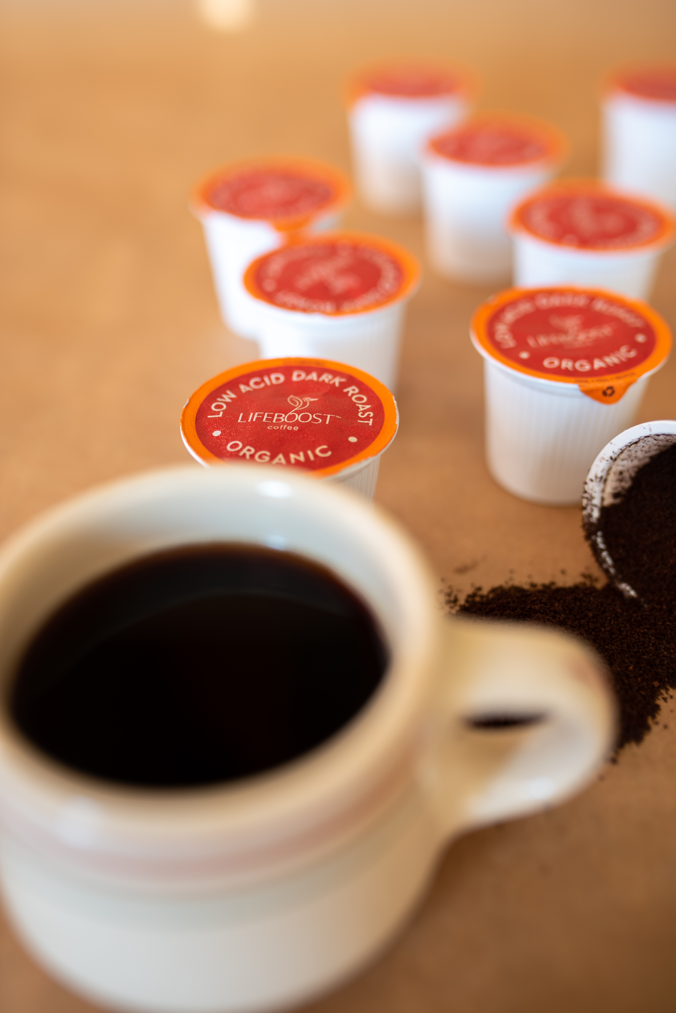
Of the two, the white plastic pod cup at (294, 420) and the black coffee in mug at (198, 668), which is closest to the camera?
the black coffee in mug
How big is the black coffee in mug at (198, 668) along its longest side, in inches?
approximately 2.6 in
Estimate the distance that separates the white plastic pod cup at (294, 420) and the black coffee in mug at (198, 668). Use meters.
approximately 0.103 m
